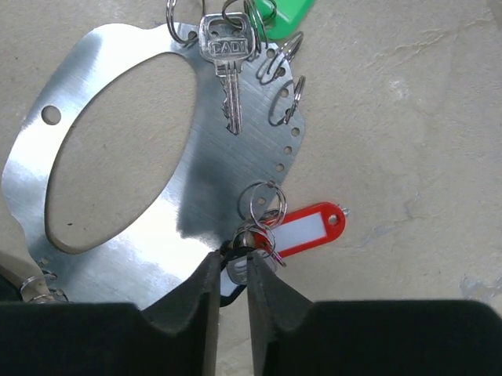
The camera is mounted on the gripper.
For the bare silver key at 229,70 to end up where the red tag at 300,229 is, the camera-frame move is 3.7cm right, 7.7cm down and 2.4cm forward.
As the camera sees it, getting the green tag at 284,17 to the bare silver key at 229,70 takes a move of 2.5cm left, 2.2cm down and 0.7cm forward.
